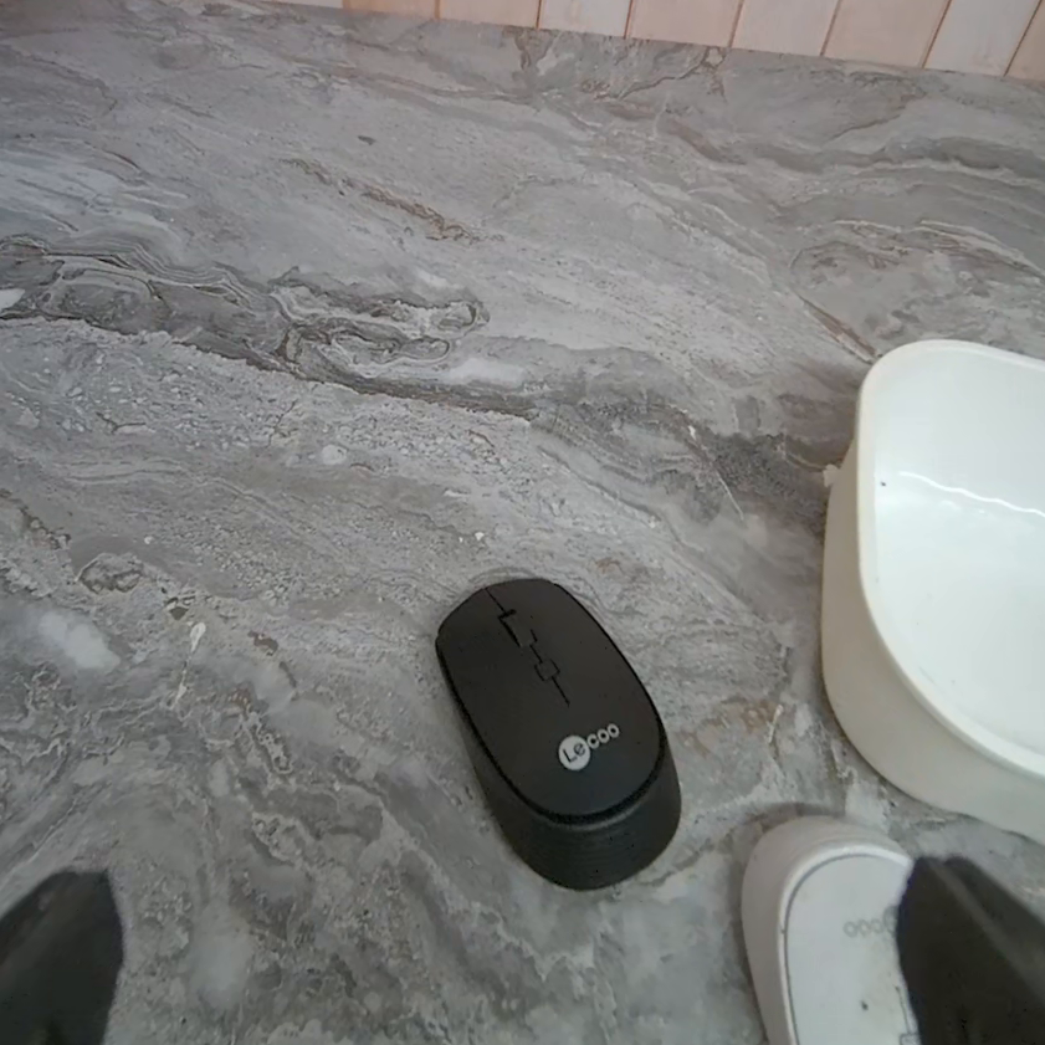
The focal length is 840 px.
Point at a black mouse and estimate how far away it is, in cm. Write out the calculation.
Pixel: (567, 736)
Edge pixels: (473, 766), (648, 696)
Size in pixels = √((648 − 473)² + (766 − 696)²) = 188 px
Real size ≈ 5.7 cm
Distance from the camera = focal length × real size / size in pixels = 840 × 5.7 / 188 = 25.5 cm
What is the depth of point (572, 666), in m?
0.26
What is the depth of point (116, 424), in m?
0.34
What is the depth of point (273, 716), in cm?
27.1
